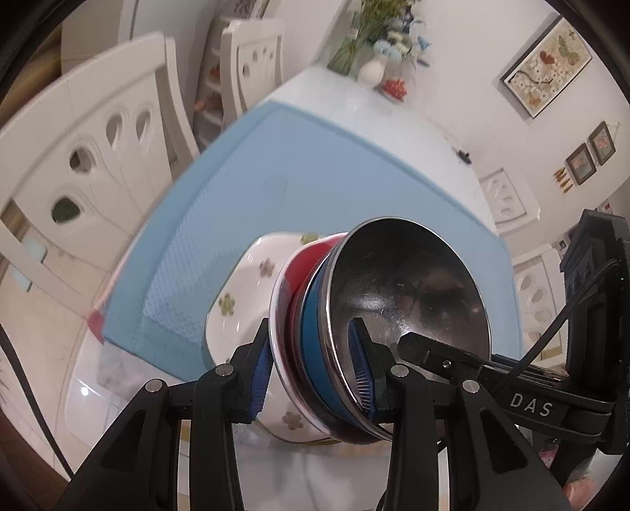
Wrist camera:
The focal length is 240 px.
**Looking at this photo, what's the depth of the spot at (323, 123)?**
around 42.7 cm

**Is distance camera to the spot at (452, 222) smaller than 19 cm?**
no

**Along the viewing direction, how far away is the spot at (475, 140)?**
around 83.7 cm

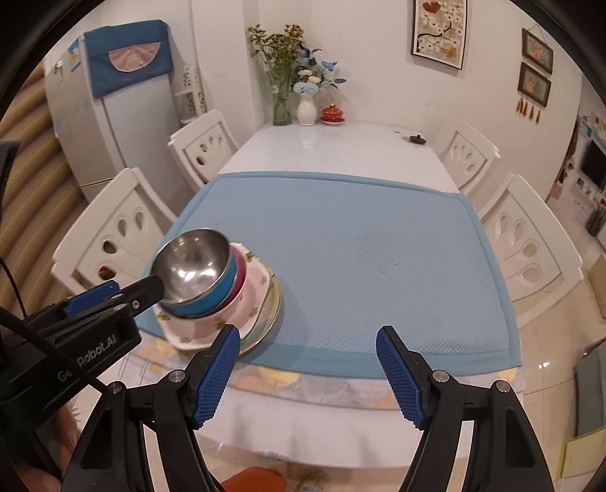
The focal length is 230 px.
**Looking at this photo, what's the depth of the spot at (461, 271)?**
around 38.1 cm

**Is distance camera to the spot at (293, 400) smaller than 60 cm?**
yes

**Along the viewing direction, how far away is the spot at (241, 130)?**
around 90.1 cm

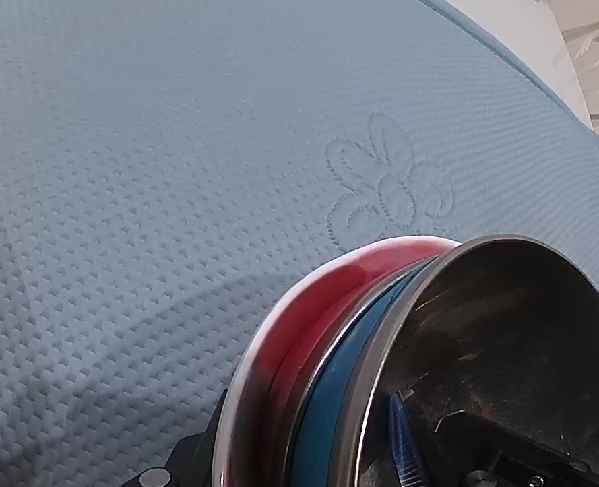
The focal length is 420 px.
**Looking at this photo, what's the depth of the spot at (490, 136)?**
around 27.6 cm

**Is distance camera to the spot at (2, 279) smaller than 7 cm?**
no

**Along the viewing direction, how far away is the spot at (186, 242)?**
around 16.0 cm

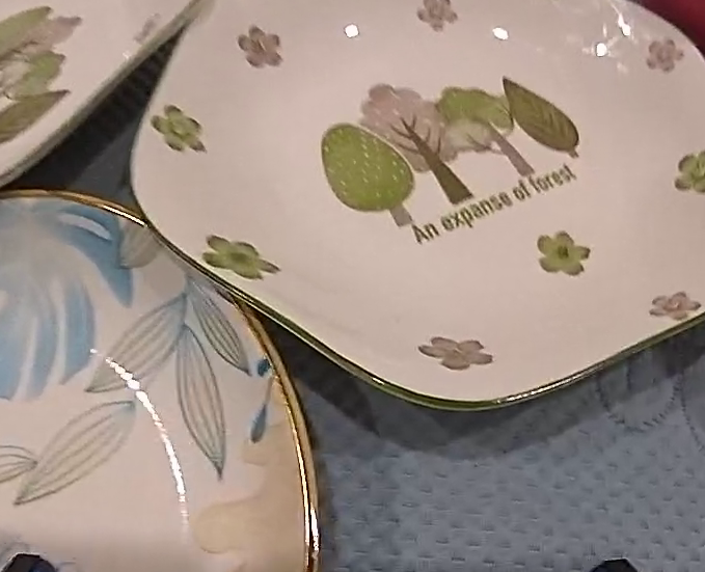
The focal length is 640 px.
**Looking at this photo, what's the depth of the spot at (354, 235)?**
around 19.2 cm

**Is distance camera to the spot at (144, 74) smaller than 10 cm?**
no

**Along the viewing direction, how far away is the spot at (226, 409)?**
around 15.7 cm

